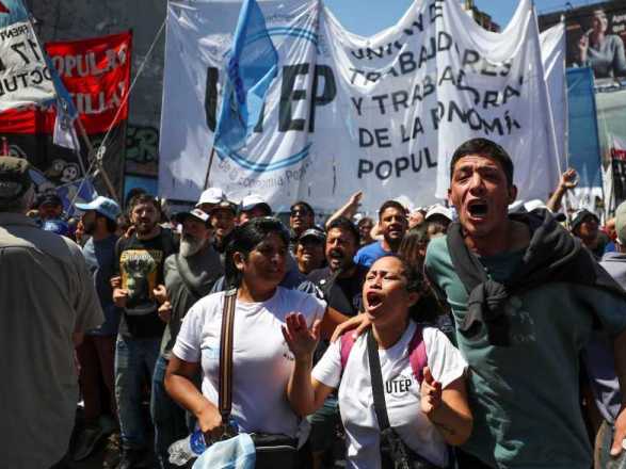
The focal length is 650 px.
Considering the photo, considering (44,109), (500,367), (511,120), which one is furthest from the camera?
(44,109)

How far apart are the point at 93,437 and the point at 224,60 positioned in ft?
13.1

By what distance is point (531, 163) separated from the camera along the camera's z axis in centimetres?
619

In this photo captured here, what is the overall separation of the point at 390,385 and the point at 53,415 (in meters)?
1.32

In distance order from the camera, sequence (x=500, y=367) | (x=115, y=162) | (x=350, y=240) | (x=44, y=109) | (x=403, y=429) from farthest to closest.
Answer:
(x=115, y=162) → (x=44, y=109) → (x=350, y=240) → (x=403, y=429) → (x=500, y=367)

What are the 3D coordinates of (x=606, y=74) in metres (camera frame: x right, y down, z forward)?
(17.41, -9.55, 37.37)

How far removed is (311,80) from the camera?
6.85 meters

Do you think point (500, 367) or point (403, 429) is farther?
point (403, 429)

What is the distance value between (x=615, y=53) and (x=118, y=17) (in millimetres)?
29917

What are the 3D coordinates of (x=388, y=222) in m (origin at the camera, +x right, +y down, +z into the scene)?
(0.54, -0.09, 4.56)

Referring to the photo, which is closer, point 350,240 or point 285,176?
point 350,240

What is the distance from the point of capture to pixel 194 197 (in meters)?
6.84

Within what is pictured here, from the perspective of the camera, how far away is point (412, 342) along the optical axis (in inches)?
98.1

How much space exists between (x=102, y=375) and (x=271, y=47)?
3.61 metres

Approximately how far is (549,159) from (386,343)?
432 cm

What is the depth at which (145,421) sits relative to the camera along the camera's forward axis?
499cm

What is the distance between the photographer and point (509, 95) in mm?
6395

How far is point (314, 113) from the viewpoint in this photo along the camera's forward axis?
6838 millimetres

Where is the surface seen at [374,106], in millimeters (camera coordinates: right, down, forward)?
(651, -1340, 6785)

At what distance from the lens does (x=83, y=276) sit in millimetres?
2876

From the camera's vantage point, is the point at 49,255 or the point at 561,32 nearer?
the point at 49,255

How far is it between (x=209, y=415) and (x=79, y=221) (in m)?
6.15

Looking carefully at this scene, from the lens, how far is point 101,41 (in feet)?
29.2
